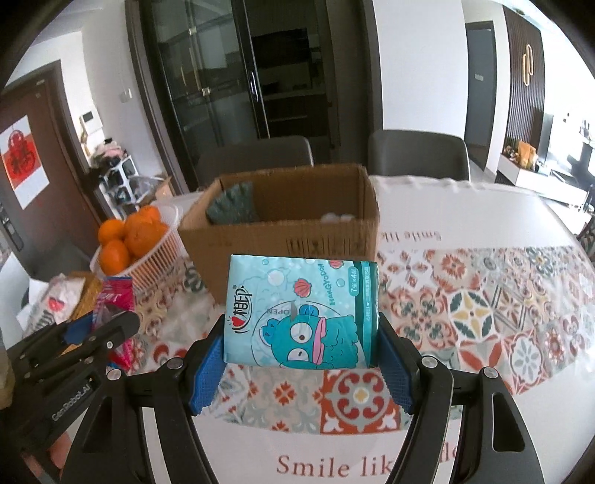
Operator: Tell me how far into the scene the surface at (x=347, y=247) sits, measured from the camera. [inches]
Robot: Depth: 9.1 inches.
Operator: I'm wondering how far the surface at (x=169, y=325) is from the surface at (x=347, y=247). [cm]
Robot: Best guess: 31.5 centimetres.
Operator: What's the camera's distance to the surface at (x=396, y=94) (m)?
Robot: 1.004 metres or so.
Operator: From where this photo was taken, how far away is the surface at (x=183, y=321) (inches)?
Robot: Close to 13.2 inches.
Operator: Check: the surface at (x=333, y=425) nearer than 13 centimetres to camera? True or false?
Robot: false
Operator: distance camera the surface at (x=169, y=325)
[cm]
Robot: Roughly 33.2 centimetres from the viewpoint.
